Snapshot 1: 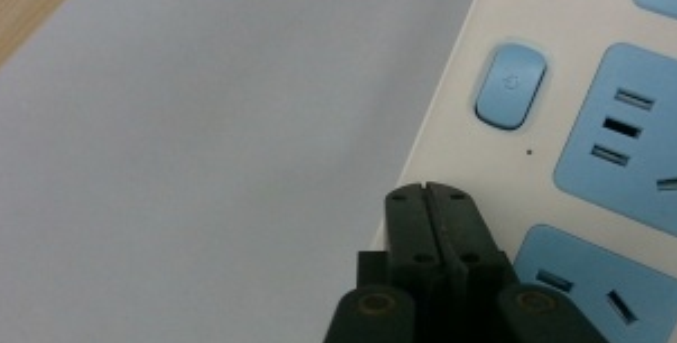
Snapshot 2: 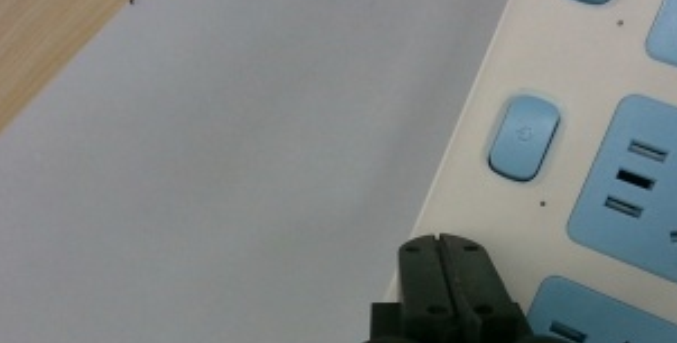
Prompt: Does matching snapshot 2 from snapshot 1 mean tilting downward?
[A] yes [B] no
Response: [B]

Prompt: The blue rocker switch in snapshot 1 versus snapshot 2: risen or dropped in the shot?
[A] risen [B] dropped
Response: [A]

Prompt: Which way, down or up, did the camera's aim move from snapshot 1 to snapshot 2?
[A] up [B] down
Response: [A]

